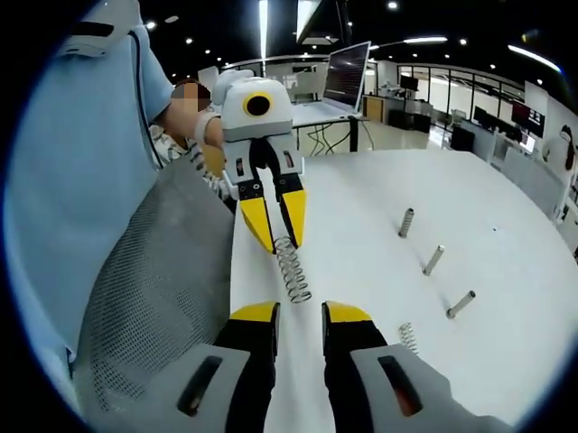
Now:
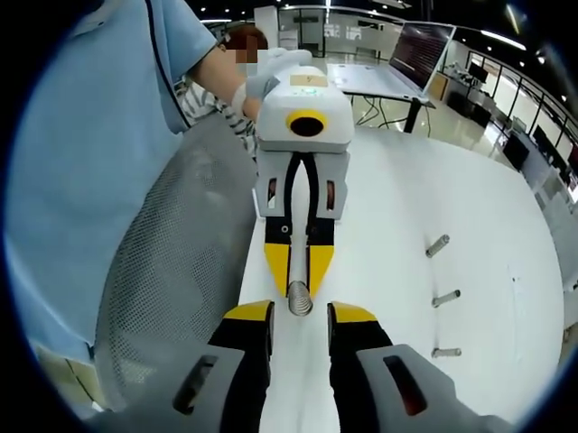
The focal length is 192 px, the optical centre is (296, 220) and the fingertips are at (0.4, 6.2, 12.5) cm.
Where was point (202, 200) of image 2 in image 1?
[180, 233]
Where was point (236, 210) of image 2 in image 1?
[211, 247]
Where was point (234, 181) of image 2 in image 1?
[207, 218]
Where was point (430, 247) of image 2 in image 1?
[400, 228]
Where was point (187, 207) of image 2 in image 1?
[167, 238]
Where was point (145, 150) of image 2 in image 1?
[129, 170]
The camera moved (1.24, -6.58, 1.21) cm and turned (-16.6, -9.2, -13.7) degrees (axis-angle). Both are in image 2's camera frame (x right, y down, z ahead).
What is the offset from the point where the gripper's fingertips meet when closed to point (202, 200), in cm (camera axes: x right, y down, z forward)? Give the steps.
In image 1: (180, 233)
Lens distortion: large, but it has little effect on this depth
Corrected for the turn = (180, 233) rotated by (16.6, 9.2, 13.7) degrees = (222, 155)
Parallax in y = 155 − 200 = -45 px
Pixels from centre = 155 − 220 = -65 px
Depth = (focal length × move down − pixels from centre × move ahead) / parallax = (192 × (-6.58) − (-65) × 1.21) / (-45) = (-1263.36 − (-78.65)) / (-45) = -1184.71 / (-45) = 26.3 cm
Right of the camera ≈ -14.2 cm
Down from the camera ≈ -3.0 cm
Offset = (right, down, depth) − fingertips = (-14.2, -3.0, 26.3) − (0.4, 6.2, 12.5) = (-14.6, -9.2, 13.8) cm
Is that point where the fingertips would close? no
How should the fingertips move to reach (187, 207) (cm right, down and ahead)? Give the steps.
In image 1: (167, 238)
Lens distortion: large, but it has little effect on this depth
Corrected for the turn = (167, 238) rotated by (16.6, 9.2, 13.7) degrees = (210, 157)
Parallax in y = 157 − 207 = -50 px
Pixels from centre = 157 − 220 = -63 px
Depth = (focal length × move down − pixels from centre × move ahead) / parallax = (192 × (-6.58) − (-63) × 1.21) / (-50) = (-1263.36 − (-76.23)) / (-50) = -1187.13 / (-50) = 23.7 cm
Right of the camera ≈ -15.3 cm
Down from the camera ≈ -1.8 cm
Offset = (right, down, depth) − fingertips = (-15.3, -1.8, 23.7) − (0.4, 6.2, 12.5) = (-15.7, -8.0, 11.2) cm
Is that point where the fingertips would close? no
